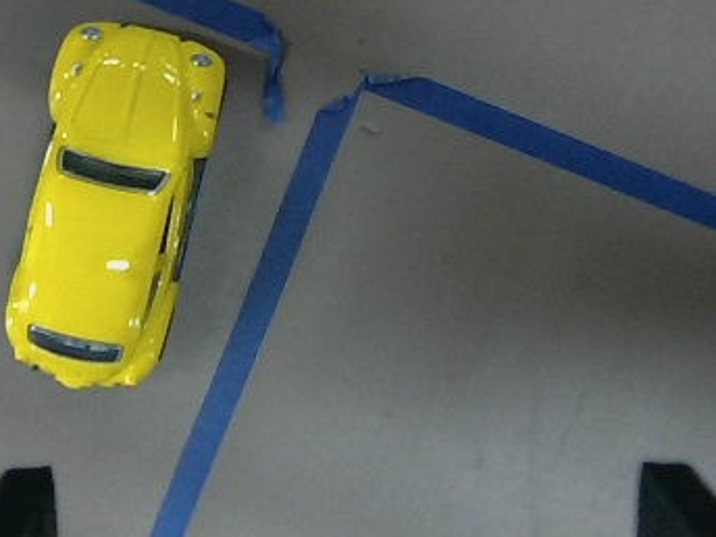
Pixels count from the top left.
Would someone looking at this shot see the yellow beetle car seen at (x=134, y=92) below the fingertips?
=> No.
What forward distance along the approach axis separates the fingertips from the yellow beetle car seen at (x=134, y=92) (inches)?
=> Around 3.0 in.
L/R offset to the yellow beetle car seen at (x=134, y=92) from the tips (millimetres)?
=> Left: 46 mm.
